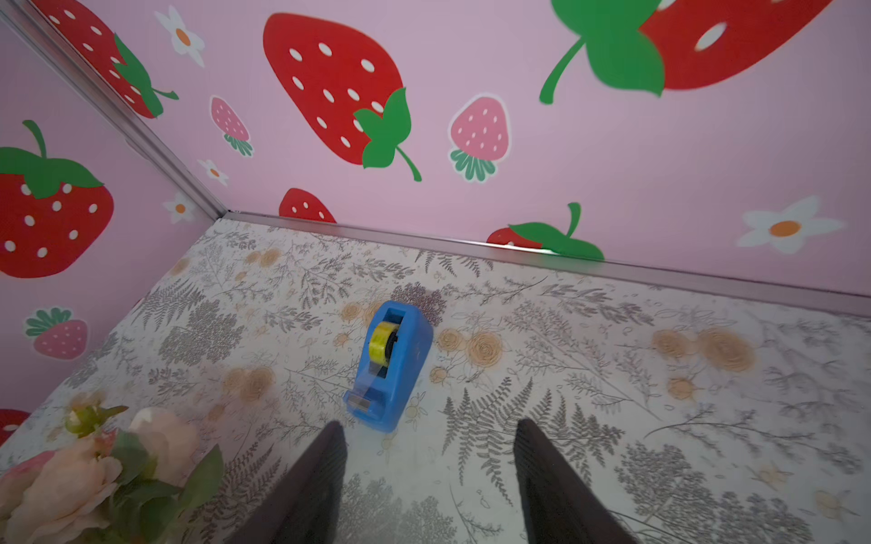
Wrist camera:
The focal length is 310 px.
Prompt: If this photo were printed as a transparency, would the bouquet appear on the left or right when viewed face-down?
Response: right

Prompt: If the picture loses rows of pixels from its bottom, does the blue tape dispenser outlast the bouquet?
Response: yes

Prompt: Which way, right or left in the image, would the blue tape dispenser be shoved if the bouquet were pushed straight into it?
Response: right

